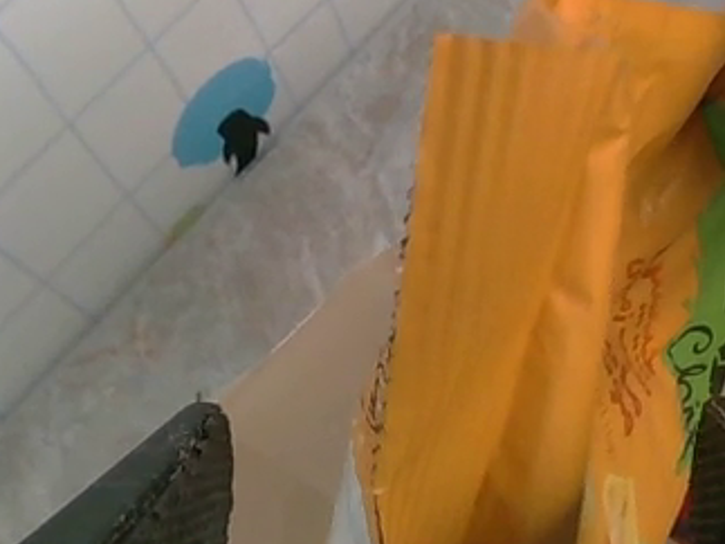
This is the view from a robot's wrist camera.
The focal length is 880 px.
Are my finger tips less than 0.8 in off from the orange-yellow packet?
nope
